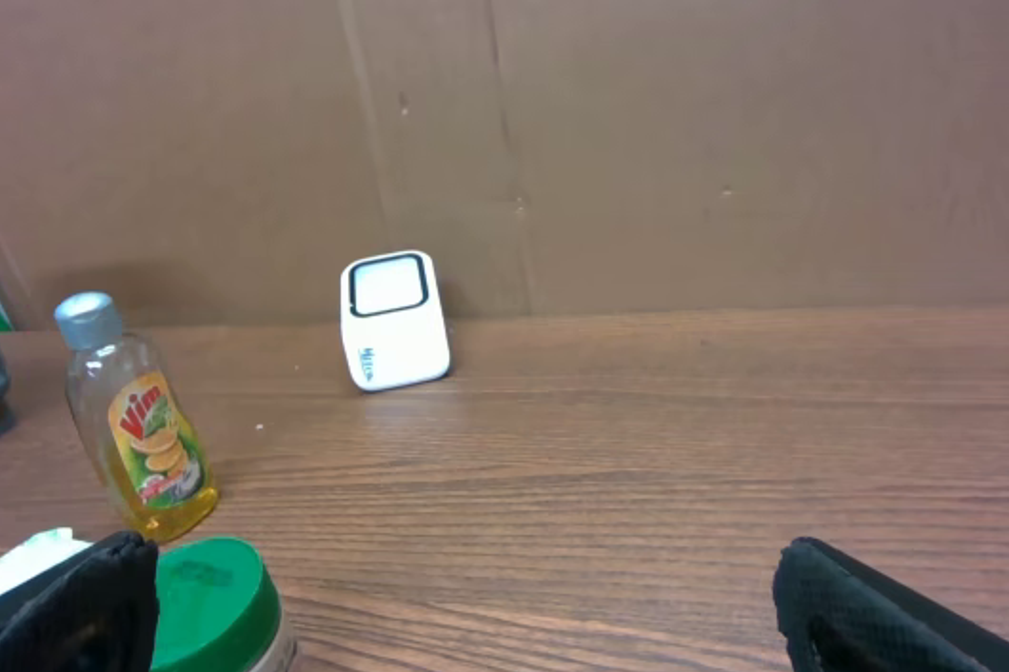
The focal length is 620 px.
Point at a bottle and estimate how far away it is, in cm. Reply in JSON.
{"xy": [134, 427], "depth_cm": 37.8}
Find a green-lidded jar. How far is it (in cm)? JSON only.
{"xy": [227, 644], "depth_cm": 22.6}
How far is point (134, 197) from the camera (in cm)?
75.5
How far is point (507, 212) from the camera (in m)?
0.617
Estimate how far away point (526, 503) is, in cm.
38.8
